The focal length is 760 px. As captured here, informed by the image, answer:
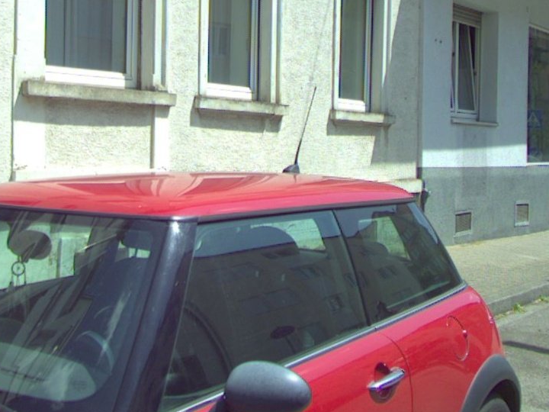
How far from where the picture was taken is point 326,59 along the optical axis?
8950mm

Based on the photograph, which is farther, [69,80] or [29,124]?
[69,80]

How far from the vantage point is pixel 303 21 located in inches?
333

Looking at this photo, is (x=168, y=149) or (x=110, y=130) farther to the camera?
(x=168, y=149)

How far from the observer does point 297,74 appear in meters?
8.48

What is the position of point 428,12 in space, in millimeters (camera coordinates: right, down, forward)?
(2018, -2537, 10813)

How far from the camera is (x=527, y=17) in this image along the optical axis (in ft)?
44.6

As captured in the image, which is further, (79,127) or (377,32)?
(377,32)

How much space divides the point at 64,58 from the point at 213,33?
216 centimetres

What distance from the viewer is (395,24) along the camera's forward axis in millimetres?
10216

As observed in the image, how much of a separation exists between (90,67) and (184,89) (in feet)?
2.95

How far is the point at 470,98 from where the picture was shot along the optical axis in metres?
13.1

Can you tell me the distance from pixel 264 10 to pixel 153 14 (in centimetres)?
180

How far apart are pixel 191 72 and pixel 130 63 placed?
63 cm

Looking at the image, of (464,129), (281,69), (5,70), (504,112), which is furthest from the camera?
(504,112)

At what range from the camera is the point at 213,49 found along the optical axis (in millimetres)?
8336

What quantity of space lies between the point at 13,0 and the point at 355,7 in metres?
5.83

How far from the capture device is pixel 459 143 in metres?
11.7

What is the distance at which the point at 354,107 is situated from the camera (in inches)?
382

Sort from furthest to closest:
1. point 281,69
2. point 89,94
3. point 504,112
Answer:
point 504,112 > point 281,69 > point 89,94

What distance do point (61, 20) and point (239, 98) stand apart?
192cm

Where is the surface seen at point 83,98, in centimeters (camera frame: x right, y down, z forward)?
(-155, -84, 602)

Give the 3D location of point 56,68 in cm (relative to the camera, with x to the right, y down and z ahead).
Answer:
(-178, -109, 600)
